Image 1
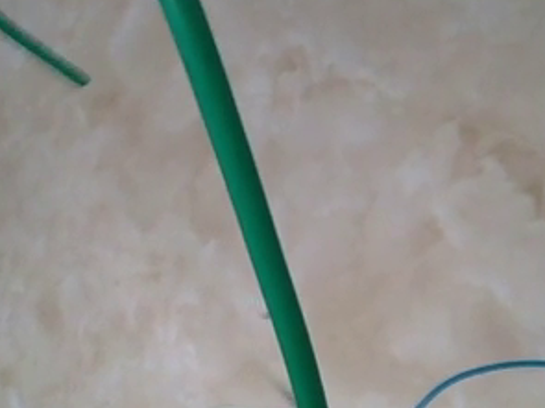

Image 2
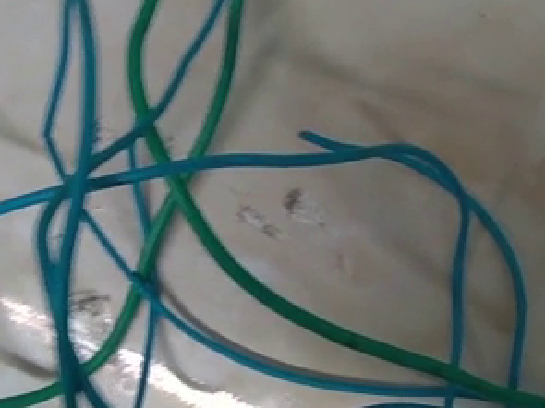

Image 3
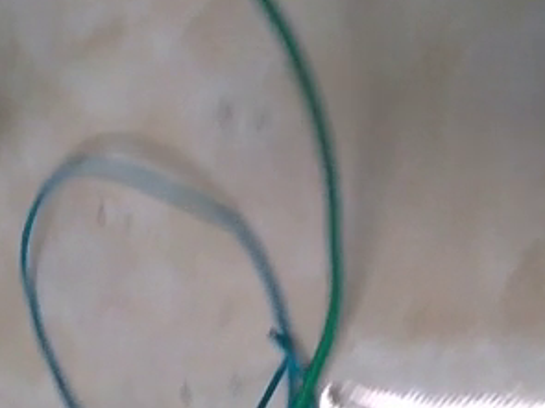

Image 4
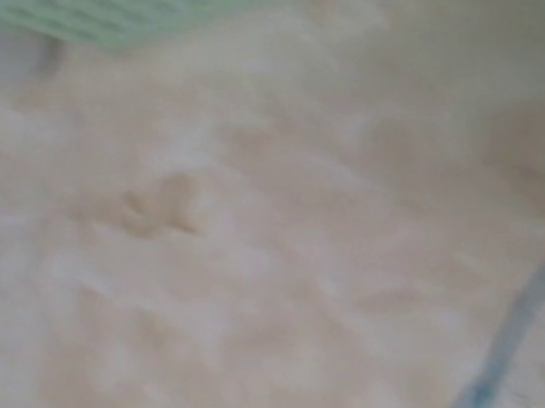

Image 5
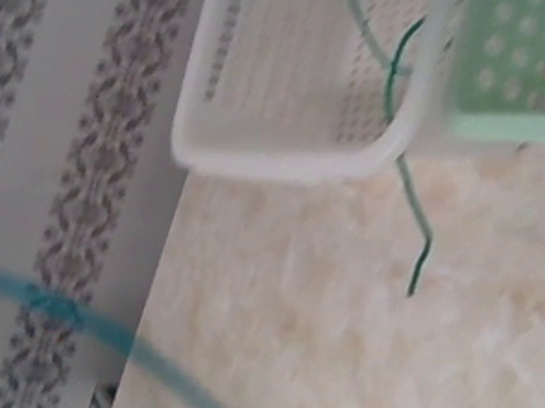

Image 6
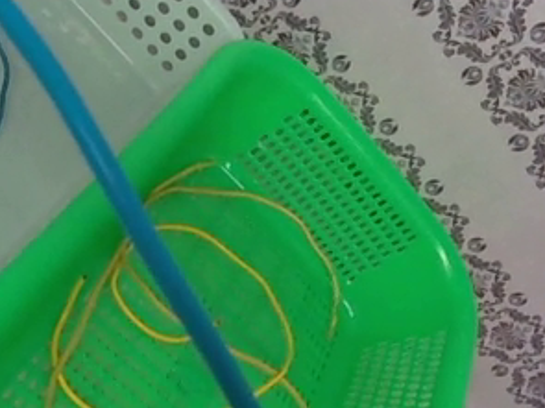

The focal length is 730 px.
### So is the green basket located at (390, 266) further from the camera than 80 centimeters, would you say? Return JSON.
{"answer": false}

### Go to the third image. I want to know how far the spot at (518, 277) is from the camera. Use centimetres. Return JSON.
{"answer_cm": 14.5}

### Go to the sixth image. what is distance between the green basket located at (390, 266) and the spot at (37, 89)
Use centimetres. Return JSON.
{"answer_cm": 27.6}

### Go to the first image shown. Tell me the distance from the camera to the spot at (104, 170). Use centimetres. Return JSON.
{"answer_cm": 36.6}

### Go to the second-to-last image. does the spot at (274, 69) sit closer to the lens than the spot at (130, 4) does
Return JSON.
{"answer": true}

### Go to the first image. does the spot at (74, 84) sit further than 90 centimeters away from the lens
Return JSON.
{"answer": false}

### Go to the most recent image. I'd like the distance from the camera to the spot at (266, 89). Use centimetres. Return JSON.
{"answer_cm": 49.0}

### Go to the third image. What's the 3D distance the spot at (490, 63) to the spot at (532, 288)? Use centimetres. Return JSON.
{"answer_cm": 4.6}

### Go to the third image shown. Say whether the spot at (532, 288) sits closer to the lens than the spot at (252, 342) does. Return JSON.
{"answer": true}

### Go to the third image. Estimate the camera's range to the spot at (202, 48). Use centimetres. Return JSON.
{"answer_cm": 17.7}

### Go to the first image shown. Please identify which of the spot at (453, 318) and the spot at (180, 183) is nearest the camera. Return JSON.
{"answer": "spot at (453, 318)"}

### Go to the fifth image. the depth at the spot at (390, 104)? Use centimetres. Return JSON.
{"answer_cm": 46.3}

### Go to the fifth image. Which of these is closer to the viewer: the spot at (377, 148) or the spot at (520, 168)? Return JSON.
{"answer": "spot at (377, 148)"}

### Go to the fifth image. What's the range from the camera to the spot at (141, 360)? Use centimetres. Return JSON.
{"answer_cm": 72.8}

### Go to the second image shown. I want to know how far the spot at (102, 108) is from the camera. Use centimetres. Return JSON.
{"answer_cm": 16.4}

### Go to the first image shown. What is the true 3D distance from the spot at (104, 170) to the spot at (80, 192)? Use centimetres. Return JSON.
{"answer_cm": 1.8}

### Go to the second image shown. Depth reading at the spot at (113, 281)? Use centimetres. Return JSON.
{"answer_cm": 16.5}

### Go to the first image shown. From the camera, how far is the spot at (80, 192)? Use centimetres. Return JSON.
{"answer_cm": 37.1}

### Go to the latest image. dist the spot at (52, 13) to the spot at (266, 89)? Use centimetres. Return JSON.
{"answer_cm": 14.9}

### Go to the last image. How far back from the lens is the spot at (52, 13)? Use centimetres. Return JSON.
{"answer_cm": 49.2}

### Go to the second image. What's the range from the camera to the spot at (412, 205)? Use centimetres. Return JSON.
{"answer_cm": 14.7}

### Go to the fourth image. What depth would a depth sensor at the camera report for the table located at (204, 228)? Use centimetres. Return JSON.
{"answer_cm": 29.4}

